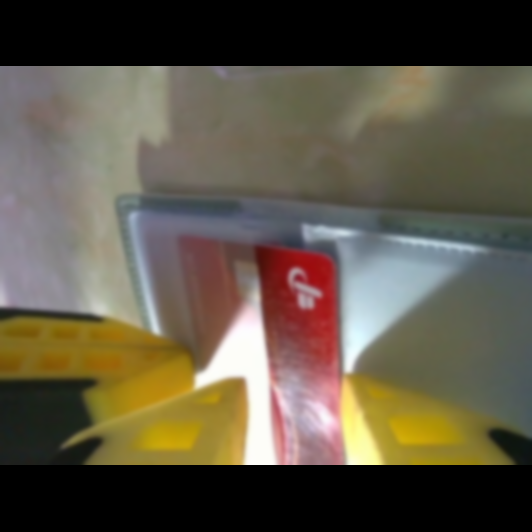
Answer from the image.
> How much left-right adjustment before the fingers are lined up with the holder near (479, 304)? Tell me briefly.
That's 3.5 cm to the right.
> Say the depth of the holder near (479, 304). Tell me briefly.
About 7.2 cm from the camera.
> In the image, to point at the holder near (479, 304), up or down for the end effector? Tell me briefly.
Up, in the image.
